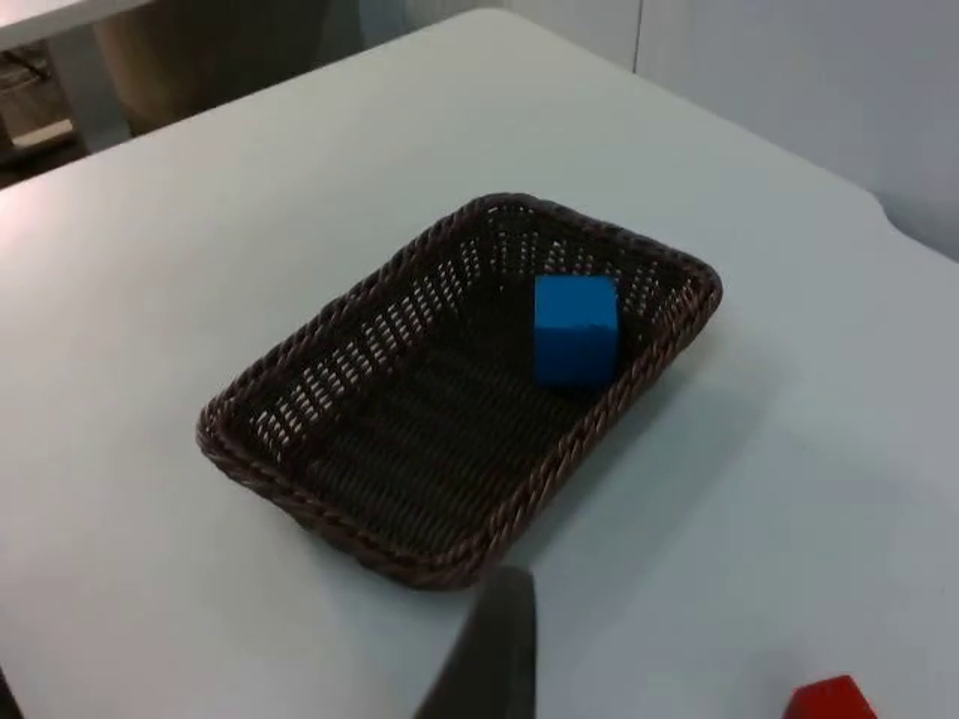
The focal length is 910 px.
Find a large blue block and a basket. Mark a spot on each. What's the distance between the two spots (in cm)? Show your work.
Large blue block: at (576, 325), depth ≈ 54.1 cm
Basket: at (630, 384), depth ≈ 50.2 cm
Difference in the image plane ≈ 4.3 cm
Depth difference = 54.1 - 50.2 = 3.9 cm
Straight-line distance = √(difference in the image plane² + depth difference²) = √(4.3² + 3.9²) = 5.8 cm
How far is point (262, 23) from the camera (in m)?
1.34
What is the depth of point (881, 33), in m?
0.67
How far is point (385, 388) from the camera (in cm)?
58.9
